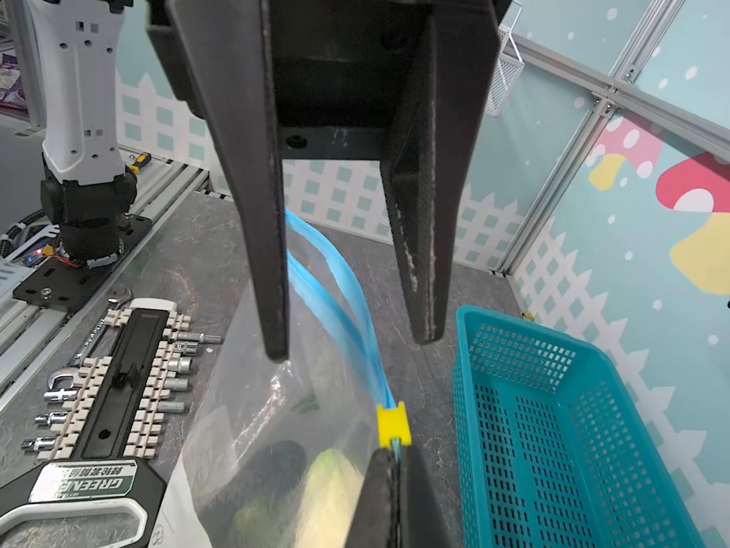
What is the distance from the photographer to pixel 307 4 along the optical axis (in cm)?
9.1

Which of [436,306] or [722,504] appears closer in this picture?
[436,306]

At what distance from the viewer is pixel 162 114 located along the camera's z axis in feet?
2.479

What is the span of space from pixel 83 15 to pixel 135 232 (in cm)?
32.7

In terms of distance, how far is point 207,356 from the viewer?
0.496 metres

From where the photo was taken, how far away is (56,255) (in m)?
0.530

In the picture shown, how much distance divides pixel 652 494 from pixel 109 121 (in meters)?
0.734

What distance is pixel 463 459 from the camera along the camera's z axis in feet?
1.455

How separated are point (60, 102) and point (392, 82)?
1.326 ft

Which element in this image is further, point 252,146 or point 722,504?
point 722,504

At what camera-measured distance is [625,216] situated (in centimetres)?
60.1

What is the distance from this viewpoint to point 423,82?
10.0 centimetres

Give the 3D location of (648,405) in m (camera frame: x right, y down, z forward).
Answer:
(0.403, 0.174, 0.493)

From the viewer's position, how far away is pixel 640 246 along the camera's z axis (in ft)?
1.843

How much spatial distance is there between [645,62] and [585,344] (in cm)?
50.3

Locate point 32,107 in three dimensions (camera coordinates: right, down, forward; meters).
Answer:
(-0.621, -0.295, 0.745)

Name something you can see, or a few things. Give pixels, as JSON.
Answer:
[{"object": "stiffer zipper", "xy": [354, 290]}]

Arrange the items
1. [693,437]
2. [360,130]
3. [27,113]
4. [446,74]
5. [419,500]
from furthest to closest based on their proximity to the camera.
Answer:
[27,113]
[693,437]
[360,130]
[446,74]
[419,500]
